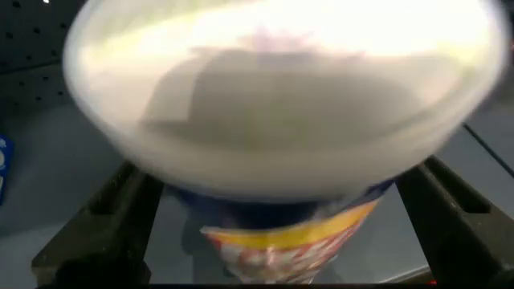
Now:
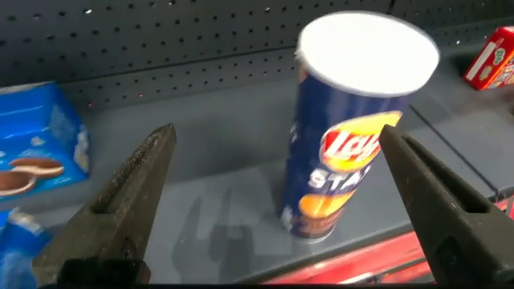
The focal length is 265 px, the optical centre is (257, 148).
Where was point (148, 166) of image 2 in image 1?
on the gripper
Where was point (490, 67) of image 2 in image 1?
out of view
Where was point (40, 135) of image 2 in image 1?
out of view
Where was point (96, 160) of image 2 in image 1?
[16, 179]
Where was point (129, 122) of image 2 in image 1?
[66, 126]
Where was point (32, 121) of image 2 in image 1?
out of view
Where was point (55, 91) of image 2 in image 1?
out of view
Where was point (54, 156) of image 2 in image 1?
out of view
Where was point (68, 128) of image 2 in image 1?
out of view
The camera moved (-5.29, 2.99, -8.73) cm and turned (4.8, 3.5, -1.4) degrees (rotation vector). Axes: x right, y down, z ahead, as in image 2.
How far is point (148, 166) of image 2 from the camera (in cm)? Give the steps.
In image 1: it moves with the camera, so can't triangulate
Depth ≈ 9.9 cm
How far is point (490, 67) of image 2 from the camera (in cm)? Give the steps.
In image 1: out of view, so can't triangulate
Depth ≈ 43.5 cm
